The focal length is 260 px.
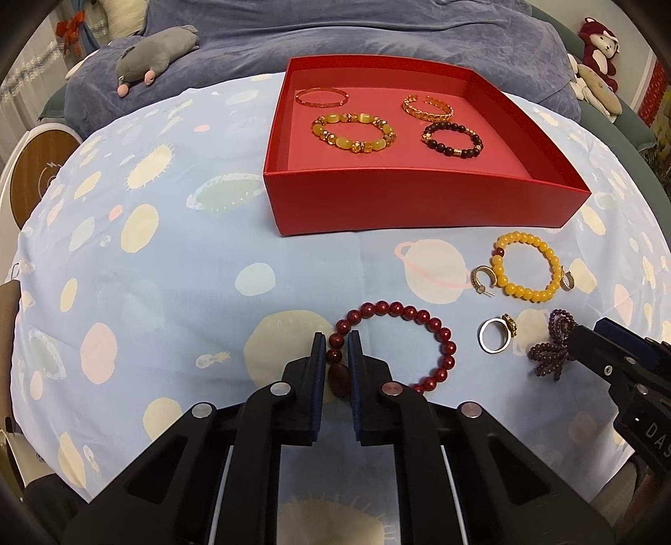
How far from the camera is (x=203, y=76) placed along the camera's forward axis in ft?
1.887

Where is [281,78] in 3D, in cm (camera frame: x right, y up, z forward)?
(-8.0, 28.4, 29.5)

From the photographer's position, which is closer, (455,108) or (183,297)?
(183,297)

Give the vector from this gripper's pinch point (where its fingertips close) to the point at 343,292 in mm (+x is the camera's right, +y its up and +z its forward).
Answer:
(4, 24, 9)

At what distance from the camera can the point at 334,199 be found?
0.130 meters

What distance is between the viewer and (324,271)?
146 millimetres

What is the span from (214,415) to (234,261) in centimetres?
10.3

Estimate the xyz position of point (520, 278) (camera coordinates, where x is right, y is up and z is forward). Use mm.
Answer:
(124, -5, 142)

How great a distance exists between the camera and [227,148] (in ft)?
0.675

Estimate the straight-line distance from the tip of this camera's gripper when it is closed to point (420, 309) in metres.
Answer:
0.049

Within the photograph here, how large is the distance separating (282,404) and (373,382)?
0.032 metres

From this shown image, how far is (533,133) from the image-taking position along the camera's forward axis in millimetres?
170

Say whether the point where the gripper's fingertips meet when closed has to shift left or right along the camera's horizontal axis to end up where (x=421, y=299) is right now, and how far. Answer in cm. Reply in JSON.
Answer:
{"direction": "right", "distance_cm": 4.7}

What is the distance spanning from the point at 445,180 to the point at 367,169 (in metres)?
0.042

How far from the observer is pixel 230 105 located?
0.256 meters

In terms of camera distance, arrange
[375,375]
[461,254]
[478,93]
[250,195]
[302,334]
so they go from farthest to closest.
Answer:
[478,93] > [250,195] > [461,254] > [302,334] > [375,375]

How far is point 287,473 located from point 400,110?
0.323 m

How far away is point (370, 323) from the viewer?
131mm

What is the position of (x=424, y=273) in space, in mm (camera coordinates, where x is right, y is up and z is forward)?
(51, 0, 144)

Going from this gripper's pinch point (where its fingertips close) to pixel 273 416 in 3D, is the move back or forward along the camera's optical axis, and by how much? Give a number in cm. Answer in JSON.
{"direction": "back", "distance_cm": 6.5}

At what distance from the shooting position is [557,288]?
0.442 ft

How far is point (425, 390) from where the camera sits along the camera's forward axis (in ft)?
0.369

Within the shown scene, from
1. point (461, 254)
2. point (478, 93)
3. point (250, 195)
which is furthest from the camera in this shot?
point (478, 93)

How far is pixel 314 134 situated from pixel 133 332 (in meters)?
0.213

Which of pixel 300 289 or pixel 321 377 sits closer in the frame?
pixel 321 377

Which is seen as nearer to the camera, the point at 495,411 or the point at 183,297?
the point at 495,411

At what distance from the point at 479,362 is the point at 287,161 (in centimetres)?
18.7
